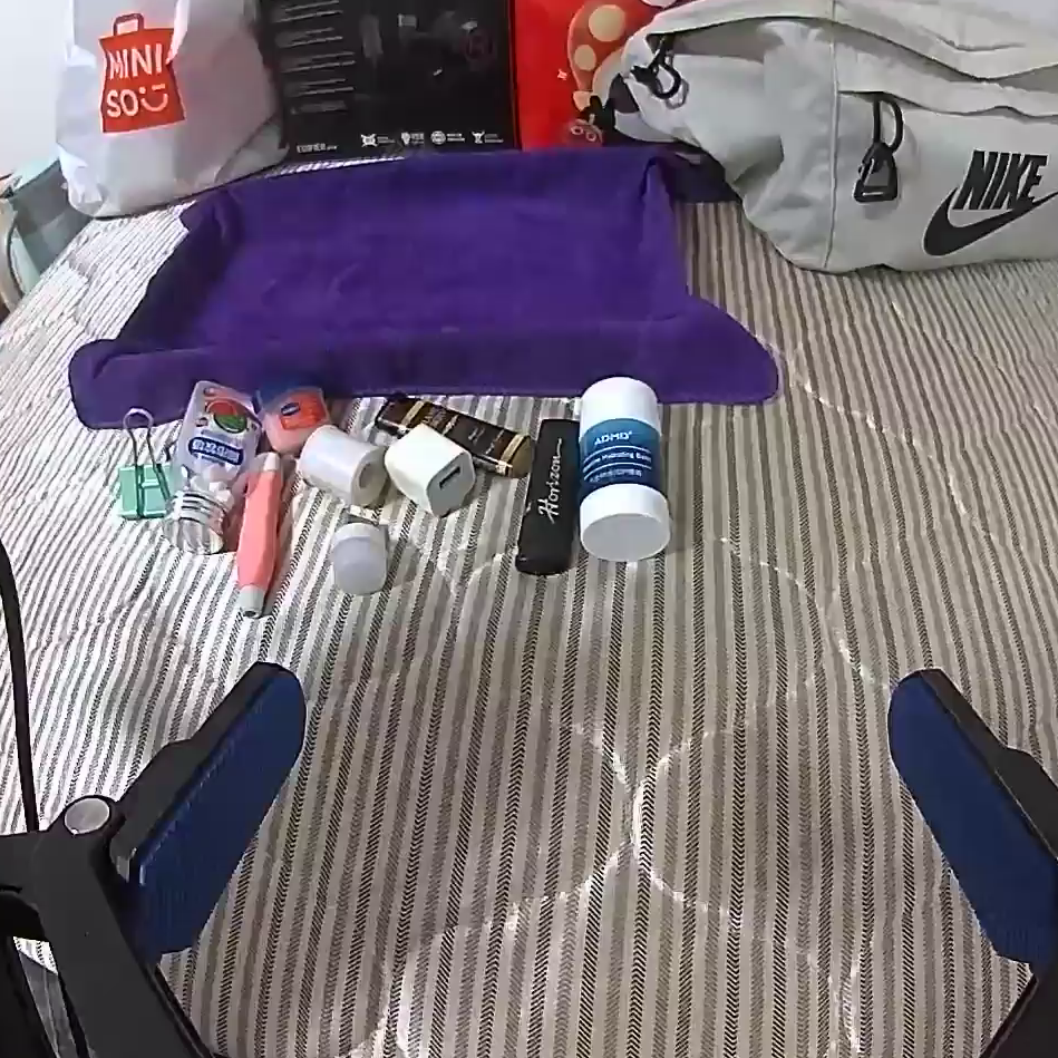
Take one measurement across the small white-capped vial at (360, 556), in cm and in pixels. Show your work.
True size ~ 3.2 cm
Edges: (360, 518), (360, 597)
Size in pixels = 597 - 518 = 79 px
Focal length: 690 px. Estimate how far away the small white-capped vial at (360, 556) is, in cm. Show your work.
Depth = focal length * true size / size in pixels = 690 * 3.2 / 79 = 27.9 cm
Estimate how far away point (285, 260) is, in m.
0.424
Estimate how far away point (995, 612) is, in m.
0.265
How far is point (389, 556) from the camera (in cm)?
28.6
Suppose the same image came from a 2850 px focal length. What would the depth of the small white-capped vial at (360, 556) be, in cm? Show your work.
Depth = focal length * true size / size in pixels = 2850 * 3.2 / 79 = 115.4 cm
